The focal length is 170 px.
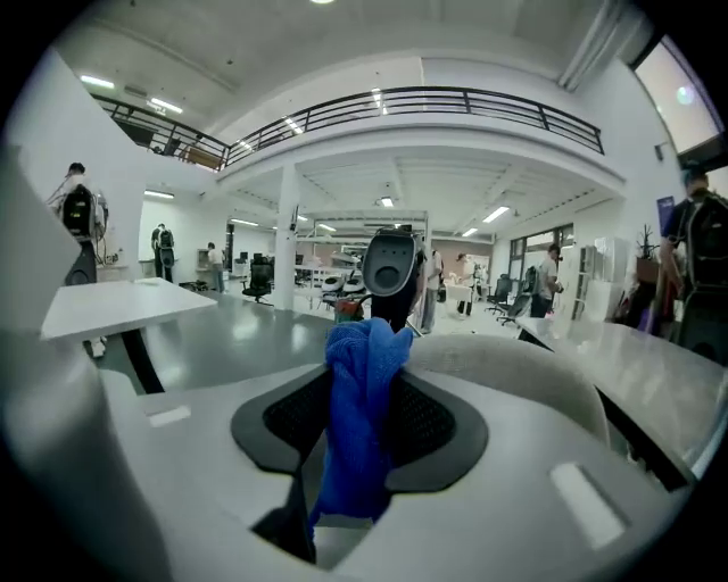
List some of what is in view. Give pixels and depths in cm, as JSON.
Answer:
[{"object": "cloth", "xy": [360, 421], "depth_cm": 7.3}]

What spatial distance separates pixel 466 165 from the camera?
7.172 feet

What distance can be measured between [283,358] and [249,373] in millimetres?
328

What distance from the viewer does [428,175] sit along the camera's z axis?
8.978ft

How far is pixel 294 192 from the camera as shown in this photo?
2342 millimetres

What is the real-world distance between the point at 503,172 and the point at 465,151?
1194 mm

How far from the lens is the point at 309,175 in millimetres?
3114

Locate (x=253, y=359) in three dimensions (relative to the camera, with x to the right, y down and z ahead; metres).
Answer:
(-0.971, 0.636, 1.307)

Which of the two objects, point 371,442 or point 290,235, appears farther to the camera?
point 290,235

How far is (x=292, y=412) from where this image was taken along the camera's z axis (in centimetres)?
6.7

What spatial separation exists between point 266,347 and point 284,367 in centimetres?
43.2

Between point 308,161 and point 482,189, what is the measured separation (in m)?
3.235

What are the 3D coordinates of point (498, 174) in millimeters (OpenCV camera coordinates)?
(2270, -1904, 2165)

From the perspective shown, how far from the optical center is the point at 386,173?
2.875 m

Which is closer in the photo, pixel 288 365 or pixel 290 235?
pixel 288 365

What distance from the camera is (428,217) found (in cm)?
197.3

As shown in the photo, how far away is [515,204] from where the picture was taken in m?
2.934

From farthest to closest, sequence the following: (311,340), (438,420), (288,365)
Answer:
(311,340)
(288,365)
(438,420)
